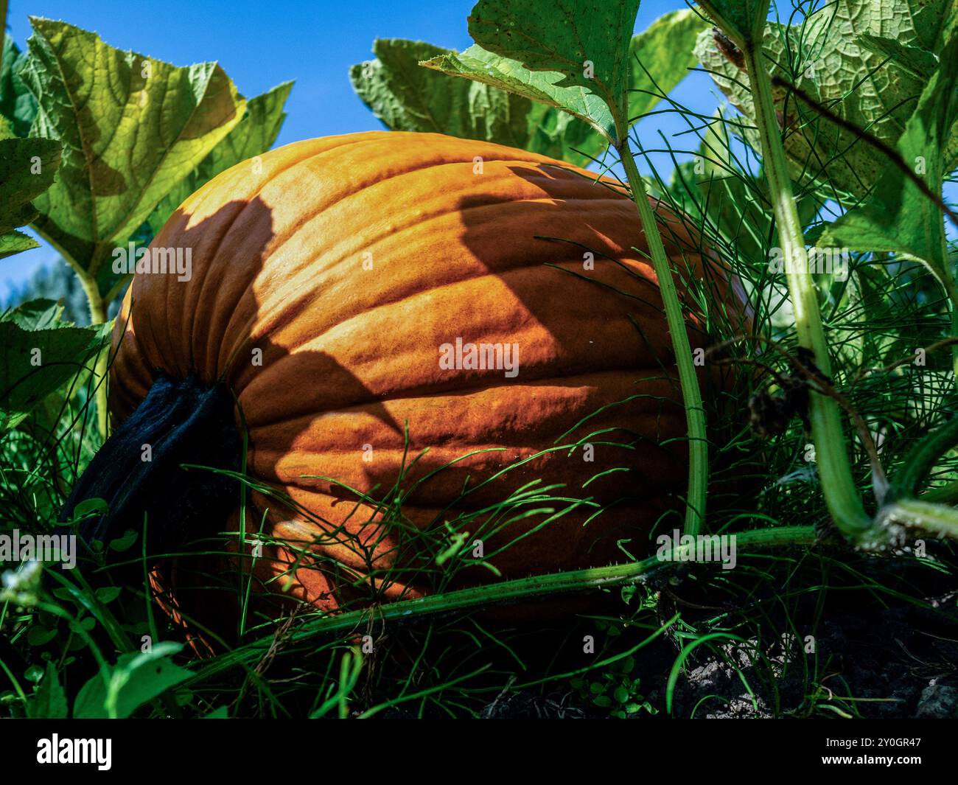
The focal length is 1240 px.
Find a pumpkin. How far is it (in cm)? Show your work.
Location: (399, 367)
Opposite edges: (111, 386), (705, 338)
Size in the image = sqrt((705 - 111)^2 + (386 - 338)^2) = 596 px
Real size ≈ 30.8 cm
Distance from the camera = focal length * real size / size in the image = 1240 * 30.8 / 596 = 64.1 cm
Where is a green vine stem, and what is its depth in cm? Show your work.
Location: (508, 593)
Opposite edges: (191, 679), (814, 531)
Size in the image = sqrt((814 - 191)^2 + (679 - 531)^2) = 640 px
Real size ≈ 30.1 cm
Distance from the camera = focal length * real size / size in the image = 1240 * 30.1 / 640 = 58.3 cm
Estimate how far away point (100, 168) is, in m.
0.853
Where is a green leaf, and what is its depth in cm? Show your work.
Location: (117, 134)
Opposite edges: (88, 272), (134, 54)
Size in the image = sqrt((134 - 88)^2 + (272 - 54)^2) = 223 px
Real size ≈ 15.3 cm
Distance from the camera = focal length * real size / size in the image = 1240 * 15.3 / 223 = 85.1 cm
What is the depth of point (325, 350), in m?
0.631
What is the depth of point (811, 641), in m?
0.627
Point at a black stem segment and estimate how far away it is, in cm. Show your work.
Location: (160, 466)
Opposite edges: (89, 543), (229, 392)
Size in the image = sqrt((229 - 89)^2 + (543 - 392)^2) = 206 px
Real size ≈ 10.8 cm
Distance from the camera = focal length * real size / size in the image = 1240 * 10.8 / 206 = 65.0 cm
